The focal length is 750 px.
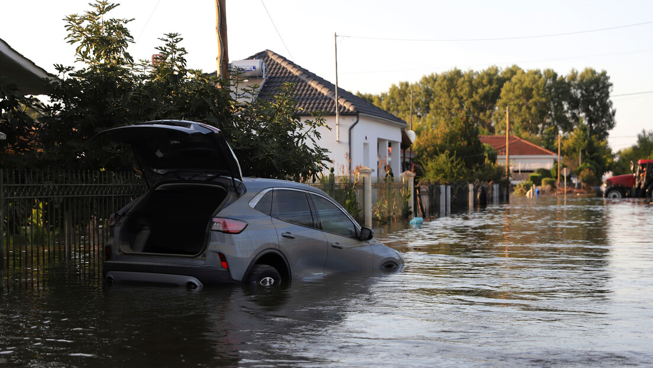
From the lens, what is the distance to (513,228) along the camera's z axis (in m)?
23.8

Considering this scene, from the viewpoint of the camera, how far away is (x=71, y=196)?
1005 cm

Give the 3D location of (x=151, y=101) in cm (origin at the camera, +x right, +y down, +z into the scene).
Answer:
(-288, -136, 1236)

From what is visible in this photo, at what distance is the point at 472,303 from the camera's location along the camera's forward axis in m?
8.72

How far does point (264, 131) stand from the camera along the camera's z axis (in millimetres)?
13859

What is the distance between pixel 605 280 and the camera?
1121 cm

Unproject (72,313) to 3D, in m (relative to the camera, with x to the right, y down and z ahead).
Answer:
(-2.70, 1.37, 7.95)

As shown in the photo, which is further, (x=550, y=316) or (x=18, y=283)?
(x=18, y=283)

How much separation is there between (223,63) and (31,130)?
19.8 feet

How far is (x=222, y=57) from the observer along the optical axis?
55.9 ft

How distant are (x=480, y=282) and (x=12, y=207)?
6.47 m

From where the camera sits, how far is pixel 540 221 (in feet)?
92.1

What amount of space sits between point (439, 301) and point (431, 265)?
169 inches

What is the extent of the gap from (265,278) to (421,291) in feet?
7.12

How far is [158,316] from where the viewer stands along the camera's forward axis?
766 centimetres

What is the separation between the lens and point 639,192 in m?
60.4

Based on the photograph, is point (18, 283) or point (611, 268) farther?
point (611, 268)

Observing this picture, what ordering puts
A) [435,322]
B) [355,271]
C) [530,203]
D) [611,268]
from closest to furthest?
1. [435,322]
2. [355,271]
3. [611,268]
4. [530,203]

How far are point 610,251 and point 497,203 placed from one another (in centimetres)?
3364

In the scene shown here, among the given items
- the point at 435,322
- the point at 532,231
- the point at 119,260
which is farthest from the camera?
the point at 532,231

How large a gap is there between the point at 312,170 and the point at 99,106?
13.7 ft

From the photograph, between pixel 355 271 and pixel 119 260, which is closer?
pixel 119 260

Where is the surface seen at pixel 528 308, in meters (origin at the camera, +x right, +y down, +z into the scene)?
(2.26, 1.39, 8.38)
